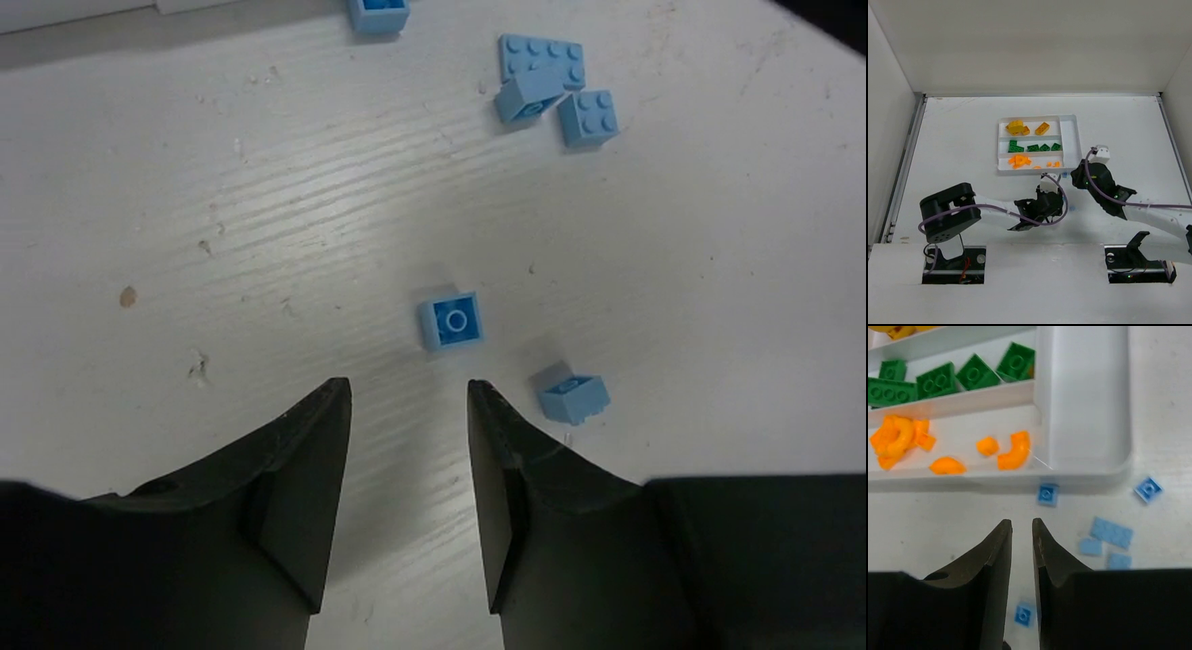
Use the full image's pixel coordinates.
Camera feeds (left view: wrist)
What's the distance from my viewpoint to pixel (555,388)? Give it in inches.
Approx. 7.0 in.
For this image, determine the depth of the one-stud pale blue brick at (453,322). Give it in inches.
Approx. 6.5 in.
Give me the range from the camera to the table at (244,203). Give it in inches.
Approx. 6.1 in.
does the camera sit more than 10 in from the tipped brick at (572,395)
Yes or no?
No.
